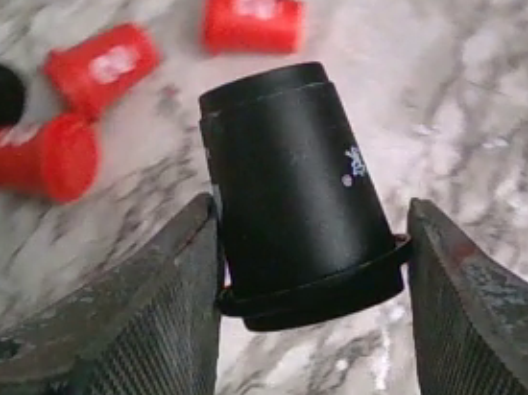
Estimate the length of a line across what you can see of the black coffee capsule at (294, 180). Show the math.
Actual size ≈ 4.4 cm
Endpoints: (271, 72), (324, 321)
Size in the image = sqrt((324 - 271)^2 + (321 - 72)^2) = 255 px
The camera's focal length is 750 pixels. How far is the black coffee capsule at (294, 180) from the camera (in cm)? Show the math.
Depth = focal length * actual size / size in the image = 750 * 4.4 / 255 = 12.9 cm
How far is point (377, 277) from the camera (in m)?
0.125
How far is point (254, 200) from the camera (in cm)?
12.7
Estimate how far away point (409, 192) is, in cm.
31.2
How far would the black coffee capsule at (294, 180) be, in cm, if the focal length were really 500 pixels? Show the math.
Depth = focal length * actual size / size in the image = 500 * 4.4 / 255 = 8.6 cm
